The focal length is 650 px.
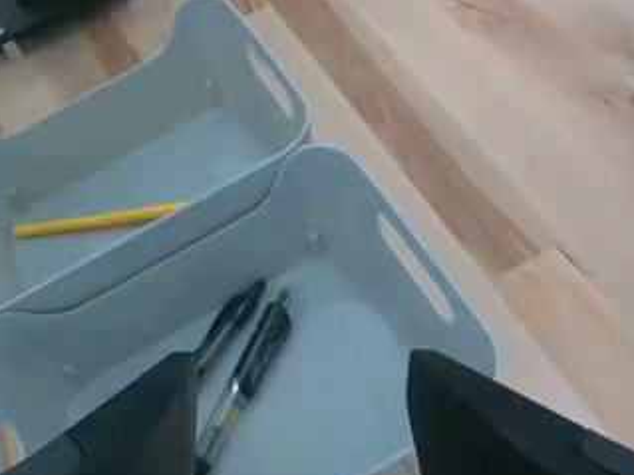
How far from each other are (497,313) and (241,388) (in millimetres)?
131

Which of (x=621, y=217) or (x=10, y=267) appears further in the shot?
(x=10, y=267)

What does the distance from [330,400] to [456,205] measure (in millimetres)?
129

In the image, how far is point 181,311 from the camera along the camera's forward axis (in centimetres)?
33.7

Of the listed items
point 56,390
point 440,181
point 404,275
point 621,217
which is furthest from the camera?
point 440,181

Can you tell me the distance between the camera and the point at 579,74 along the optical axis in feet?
1.31

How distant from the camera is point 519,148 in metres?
0.38

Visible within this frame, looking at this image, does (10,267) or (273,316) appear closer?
(273,316)

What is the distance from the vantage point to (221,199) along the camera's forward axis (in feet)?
0.98

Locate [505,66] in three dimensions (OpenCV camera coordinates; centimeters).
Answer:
(11.3, -10.3, 41.2)

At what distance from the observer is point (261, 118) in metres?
0.40

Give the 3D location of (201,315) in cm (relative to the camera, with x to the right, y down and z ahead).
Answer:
(-6.3, 4.2, 34.7)

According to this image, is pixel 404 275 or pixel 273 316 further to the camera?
pixel 273 316

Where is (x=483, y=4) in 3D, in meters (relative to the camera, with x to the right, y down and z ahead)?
(0.107, -0.152, 0.444)

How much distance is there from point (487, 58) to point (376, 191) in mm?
186

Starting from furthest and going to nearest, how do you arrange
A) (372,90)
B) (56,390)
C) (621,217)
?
(372,90) > (621,217) > (56,390)

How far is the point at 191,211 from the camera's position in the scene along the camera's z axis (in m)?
0.30

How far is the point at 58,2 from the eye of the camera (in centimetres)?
49.7

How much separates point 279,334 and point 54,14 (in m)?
0.34

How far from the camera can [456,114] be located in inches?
15.70

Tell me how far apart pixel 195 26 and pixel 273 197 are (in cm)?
13.8

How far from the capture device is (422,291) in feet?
0.93

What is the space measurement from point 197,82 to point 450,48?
0.16 metres
